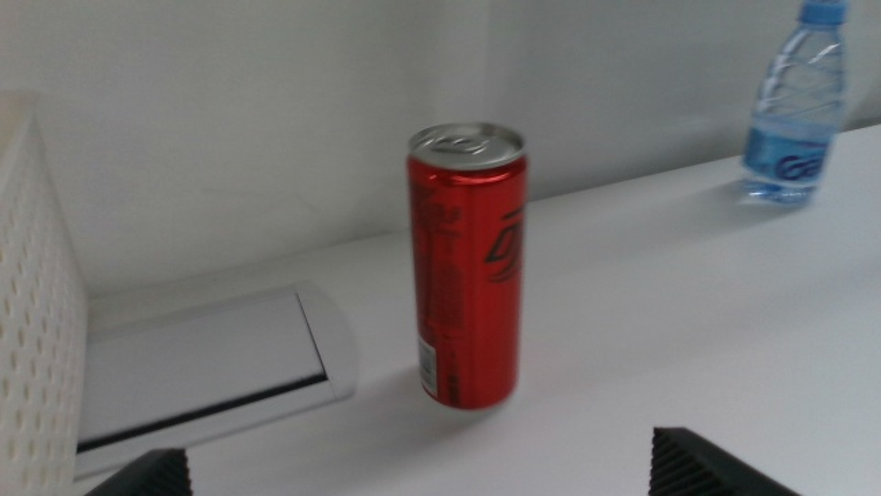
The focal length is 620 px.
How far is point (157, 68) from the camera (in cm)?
38.5
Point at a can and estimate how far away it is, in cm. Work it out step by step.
Location: (465, 269)
Endpoints: (415, 266), (522, 266)
Size in the image = 522 - 415 = 107 px
Real size: about 5.3 cm
Distance = focal length * real size / size in the image = 620 * 5.3 / 107 = 30.7 cm
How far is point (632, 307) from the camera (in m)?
0.423
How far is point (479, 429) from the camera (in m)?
0.339
